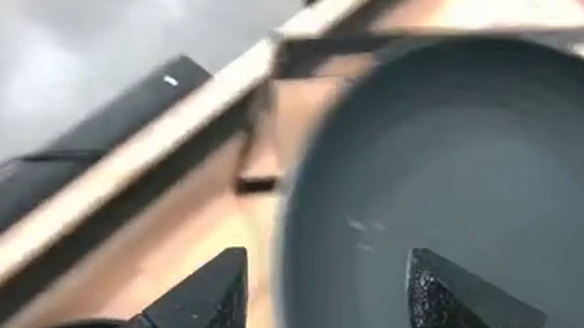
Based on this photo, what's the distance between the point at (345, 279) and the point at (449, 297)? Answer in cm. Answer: 9.4 cm
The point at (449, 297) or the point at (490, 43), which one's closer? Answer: The point at (449, 297)
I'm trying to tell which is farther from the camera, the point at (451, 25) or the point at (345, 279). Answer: The point at (451, 25)
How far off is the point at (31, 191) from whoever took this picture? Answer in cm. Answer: 65.2 cm
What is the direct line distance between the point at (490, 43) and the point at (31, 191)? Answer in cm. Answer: 60.1 cm
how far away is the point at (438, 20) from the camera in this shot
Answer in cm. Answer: 46.8 cm
